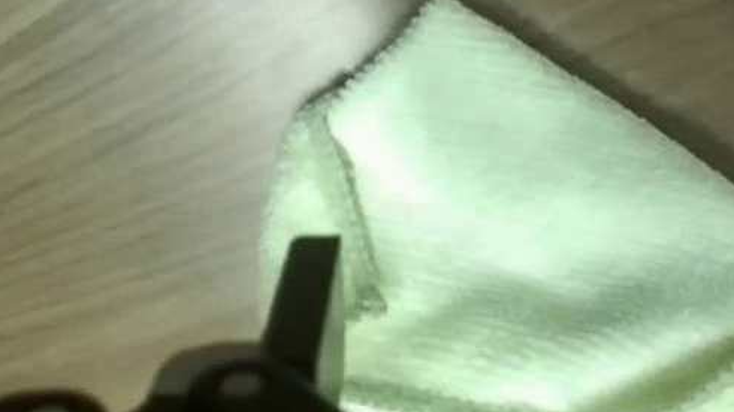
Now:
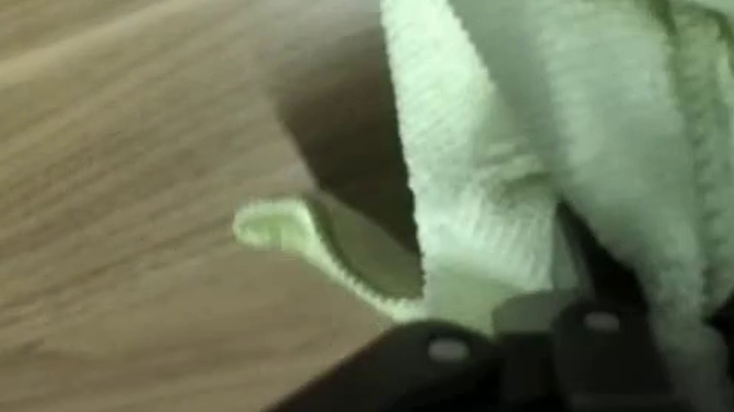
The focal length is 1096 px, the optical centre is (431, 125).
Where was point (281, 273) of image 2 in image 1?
out of view
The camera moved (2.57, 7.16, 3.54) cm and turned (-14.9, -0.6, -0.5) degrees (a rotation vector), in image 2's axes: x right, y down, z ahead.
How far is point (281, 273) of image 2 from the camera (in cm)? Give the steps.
In image 1: out of view, so can't triangulate
Estimated depth ≈ 30.9 cm
